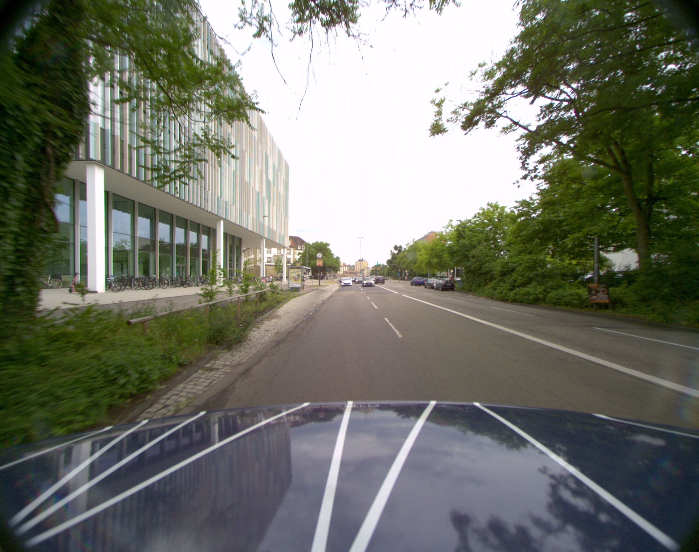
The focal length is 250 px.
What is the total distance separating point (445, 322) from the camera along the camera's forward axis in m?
8.56

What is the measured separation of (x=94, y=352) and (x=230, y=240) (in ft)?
157

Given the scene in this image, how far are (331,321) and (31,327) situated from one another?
702cm

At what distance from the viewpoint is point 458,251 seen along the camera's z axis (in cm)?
2660

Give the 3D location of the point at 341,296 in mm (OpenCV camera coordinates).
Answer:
(-838, 1540, 21882)

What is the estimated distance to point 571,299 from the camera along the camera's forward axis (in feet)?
40.1

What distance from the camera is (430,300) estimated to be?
1732 centimetres

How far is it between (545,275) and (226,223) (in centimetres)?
3341

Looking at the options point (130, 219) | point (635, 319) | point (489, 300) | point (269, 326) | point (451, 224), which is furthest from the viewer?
point (451, 224)

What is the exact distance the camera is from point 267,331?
25.1 feet

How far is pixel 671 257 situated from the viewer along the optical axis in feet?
28.9

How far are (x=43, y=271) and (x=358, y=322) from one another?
740 centimetres

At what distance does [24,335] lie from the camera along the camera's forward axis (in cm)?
294

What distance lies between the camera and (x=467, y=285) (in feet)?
84.7

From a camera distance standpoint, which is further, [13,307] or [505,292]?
[505,292]

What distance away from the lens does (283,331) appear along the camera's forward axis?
303 inches

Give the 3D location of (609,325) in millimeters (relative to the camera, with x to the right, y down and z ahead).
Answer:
(9354, 1690, 8884)

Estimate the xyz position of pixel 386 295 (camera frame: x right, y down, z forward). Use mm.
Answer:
(3159, 1487, 22016)

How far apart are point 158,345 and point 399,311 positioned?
30.6ft

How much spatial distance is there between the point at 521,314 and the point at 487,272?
10990 mm

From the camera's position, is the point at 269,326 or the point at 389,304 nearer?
the point at 269,326

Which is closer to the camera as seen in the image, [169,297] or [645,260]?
[645,260]

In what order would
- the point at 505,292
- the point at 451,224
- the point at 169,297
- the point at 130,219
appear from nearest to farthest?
the point at 169,297 → the point at 505,292 → the point at 130,219 → the point at 451,224
